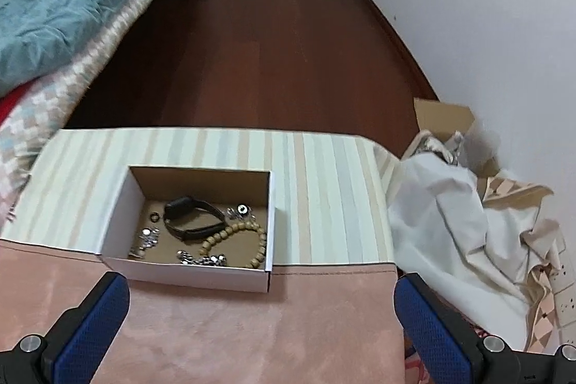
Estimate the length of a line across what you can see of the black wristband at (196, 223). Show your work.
True size ≈ 5.7 cm
Opposite edges: (184, 196), (203, 239)
Apparent size = √((203 − 184)² + (239 − 196)²) = 47 px
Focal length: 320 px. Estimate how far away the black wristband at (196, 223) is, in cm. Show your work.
Depth = focal length × true size / apparent size = 320 × 5.7 / 47 = 38.8 cm
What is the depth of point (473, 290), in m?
0.570
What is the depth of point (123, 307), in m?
0.098
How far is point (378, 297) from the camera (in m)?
0.340
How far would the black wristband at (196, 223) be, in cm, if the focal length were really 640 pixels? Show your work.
Depth = focal length × true size / apparent size = 640 × 5.7 / 47 = 77.6 cm
